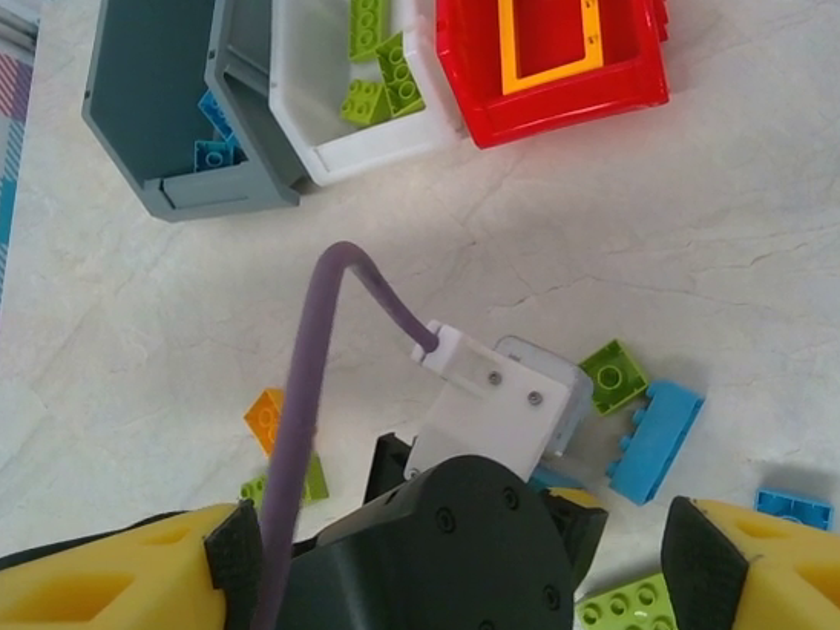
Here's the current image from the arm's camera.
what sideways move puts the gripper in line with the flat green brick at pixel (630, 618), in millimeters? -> 90 millimetres to the right
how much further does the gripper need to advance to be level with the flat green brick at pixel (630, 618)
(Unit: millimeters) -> 137 millimetres
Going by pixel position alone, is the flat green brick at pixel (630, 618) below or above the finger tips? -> below
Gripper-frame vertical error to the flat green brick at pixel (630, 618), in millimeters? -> 207 millimetres down
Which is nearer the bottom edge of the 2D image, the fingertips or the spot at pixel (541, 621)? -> the spot at pixel (541, 621)
